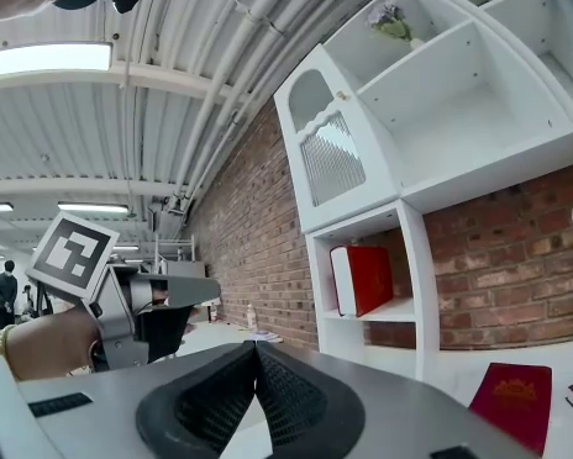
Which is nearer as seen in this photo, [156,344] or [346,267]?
[156,344]

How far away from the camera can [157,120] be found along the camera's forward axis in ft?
5.29

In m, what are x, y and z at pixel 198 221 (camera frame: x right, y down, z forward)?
(-1.452, -0.153, 2.861)

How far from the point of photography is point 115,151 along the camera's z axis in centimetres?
173.6

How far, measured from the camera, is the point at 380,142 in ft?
1.41

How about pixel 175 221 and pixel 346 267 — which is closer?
pixel 346 267

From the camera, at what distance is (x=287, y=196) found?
3.839 ft

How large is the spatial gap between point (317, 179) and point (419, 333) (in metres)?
0.47

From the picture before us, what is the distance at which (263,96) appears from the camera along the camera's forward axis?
1410 millimetres

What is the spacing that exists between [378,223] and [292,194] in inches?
26.85

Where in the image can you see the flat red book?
(513, 401)

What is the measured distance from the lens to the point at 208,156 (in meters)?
1.87

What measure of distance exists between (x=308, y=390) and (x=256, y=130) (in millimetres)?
1781

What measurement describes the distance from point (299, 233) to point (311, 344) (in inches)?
24.38

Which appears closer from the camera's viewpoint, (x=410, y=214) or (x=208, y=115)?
(x=410, y=214)

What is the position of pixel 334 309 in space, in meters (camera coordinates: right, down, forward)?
(0.152, 0.241, 0.543)

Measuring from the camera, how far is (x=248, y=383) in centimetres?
8.5

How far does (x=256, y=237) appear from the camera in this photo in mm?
1421
